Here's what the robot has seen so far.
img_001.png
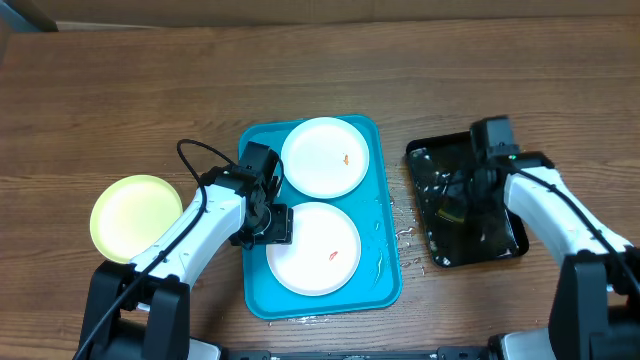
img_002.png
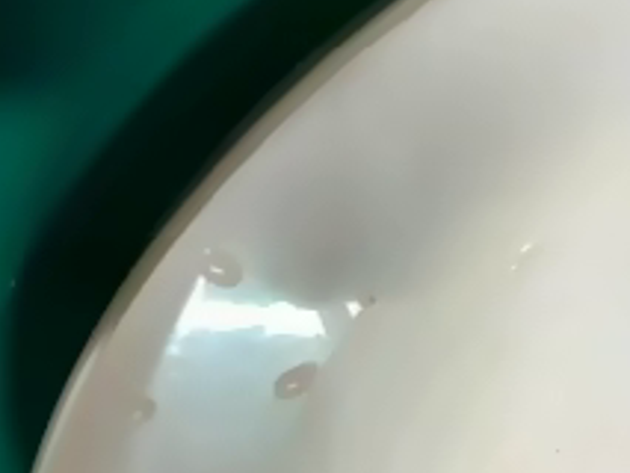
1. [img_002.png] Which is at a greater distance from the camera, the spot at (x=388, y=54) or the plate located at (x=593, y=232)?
The plate located at (x=593, y=232), by depth.
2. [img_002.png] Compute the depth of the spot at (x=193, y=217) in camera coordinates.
It's about 10.7 centimetres away.
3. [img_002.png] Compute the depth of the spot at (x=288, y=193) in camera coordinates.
About 11.0 centimetres.
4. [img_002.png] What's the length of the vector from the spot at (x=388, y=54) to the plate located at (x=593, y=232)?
Just about 3.9 centimetres.
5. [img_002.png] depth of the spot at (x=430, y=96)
11.0 centimetres.
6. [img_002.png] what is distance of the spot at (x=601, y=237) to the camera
Estimated at 12.8 centimetres.
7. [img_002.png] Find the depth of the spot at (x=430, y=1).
I'd estimate 10.4 centimetres.
